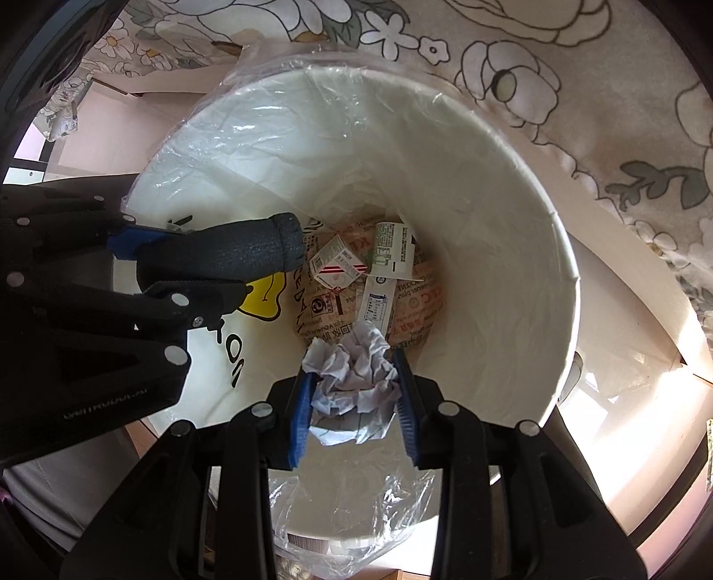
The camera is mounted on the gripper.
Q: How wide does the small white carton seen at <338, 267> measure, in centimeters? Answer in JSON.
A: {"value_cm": 5.7}
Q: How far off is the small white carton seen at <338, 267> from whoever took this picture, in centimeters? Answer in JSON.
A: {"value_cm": 33.7}
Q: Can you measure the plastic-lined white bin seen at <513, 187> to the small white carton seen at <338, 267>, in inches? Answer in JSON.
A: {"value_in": 10.3}
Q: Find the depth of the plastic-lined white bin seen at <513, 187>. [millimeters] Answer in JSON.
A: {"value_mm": 88}
